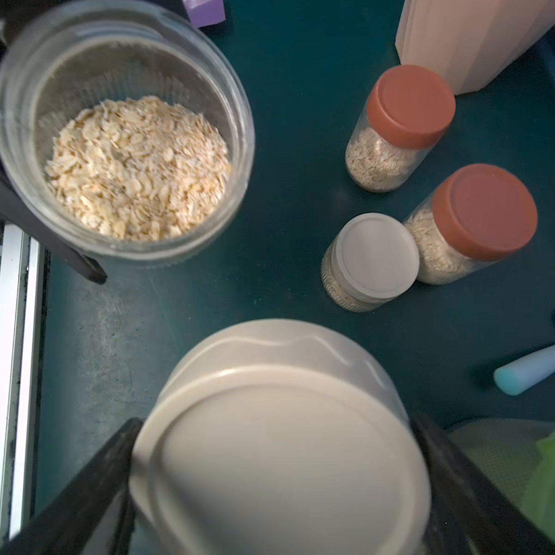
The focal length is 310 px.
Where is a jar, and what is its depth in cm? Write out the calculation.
Location: (406, 116)
Opposite edges: (362, 111), (432, 147)
Span in the image = sqrt((432 - 362)^2 + (147 - 111)^2) = 79 px
True span ≈ 7.6 cm
Depth = focal length * true span / span in the image = 310 * 7.6 / 79 = 29.8 cm
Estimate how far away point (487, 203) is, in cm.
27.0
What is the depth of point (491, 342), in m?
0.346
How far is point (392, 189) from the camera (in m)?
0.384
